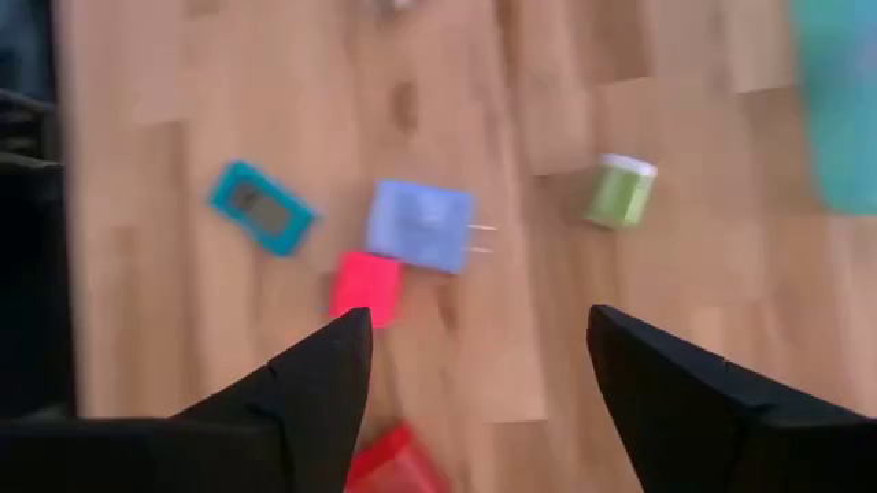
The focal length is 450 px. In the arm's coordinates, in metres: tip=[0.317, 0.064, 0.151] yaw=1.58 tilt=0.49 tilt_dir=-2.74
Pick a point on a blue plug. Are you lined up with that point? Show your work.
Blue plug: pixel (422, 226)
Where the gripper would land: (519, 302)
Error right in the picture ≈ -0.052 m
Error up in the picture ≈ 0.042 m
Picture right, in the arm's axes = (cos(yaw), sin(yaw)) = (cos(1.58), sin(1.58)) = (-0.009, 1.000)
Picture up, in the arm's axes = (-sin(yaw), cos(yaw)) = (-1.000, -0.009)
Move = error right × picture right + error up × picture up = -0.052 × (-0.009, 1.000) + 0.042 × (-1.000, -0.009) = (-0.042, -0.052) m
New position = tip + move = (0.317, 0.064) + (-0.042, -0.052) = (0.275, 0.012) m
Length of the move = √((-0.042)² + (-0.052)²) = 0.067 m
Lined up (within 0.02 m)? 0.067 ≥ 0.02, so no
